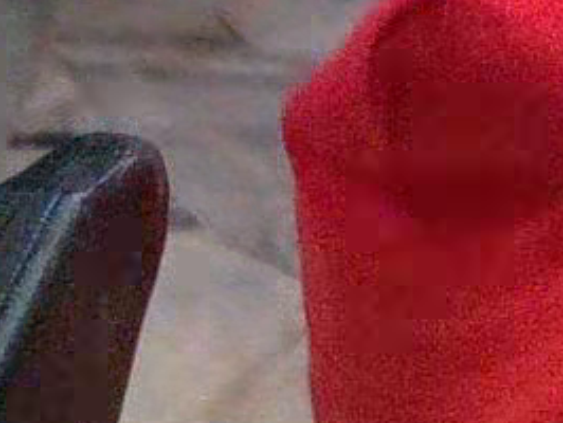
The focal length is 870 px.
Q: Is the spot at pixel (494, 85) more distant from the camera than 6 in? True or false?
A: False
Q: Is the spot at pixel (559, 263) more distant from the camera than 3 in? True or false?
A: True
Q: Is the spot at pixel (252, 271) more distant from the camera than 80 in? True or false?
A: False
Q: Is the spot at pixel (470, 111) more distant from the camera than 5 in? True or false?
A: False
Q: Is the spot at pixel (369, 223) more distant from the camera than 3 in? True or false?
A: True
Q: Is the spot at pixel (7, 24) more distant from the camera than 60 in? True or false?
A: False
